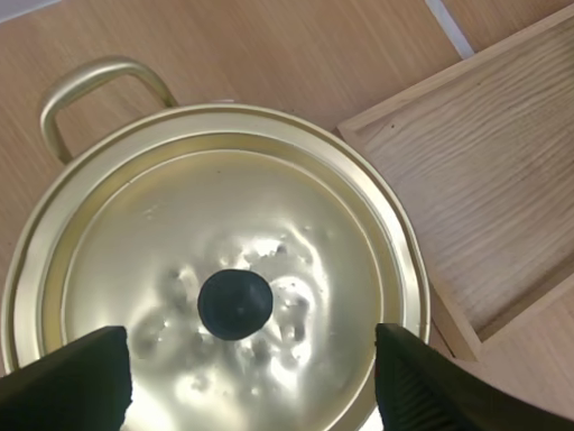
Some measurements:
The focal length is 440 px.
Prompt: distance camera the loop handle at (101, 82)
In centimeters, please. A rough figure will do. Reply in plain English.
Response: The camera is separated from the loop handle at (101, 82) by 17 cm.

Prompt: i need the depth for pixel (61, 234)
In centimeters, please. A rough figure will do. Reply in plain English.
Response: The camera is separated from pixel (61, 234) by 17 cm.

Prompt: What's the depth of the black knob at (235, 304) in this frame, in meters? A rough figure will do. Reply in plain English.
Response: The black knob at (235, 304) sits 0.15 m from the camera.

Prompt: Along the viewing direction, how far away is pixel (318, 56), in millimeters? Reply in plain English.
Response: Seen from the camera, pixel (318, 56) lies at a depth of 291 mm.

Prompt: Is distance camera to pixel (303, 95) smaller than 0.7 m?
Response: yes

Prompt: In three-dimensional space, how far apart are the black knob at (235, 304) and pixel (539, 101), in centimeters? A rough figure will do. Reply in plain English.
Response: The real-world distance between the black knob at (235, 304) and pixel (539, 101) is approximately 27 cm.

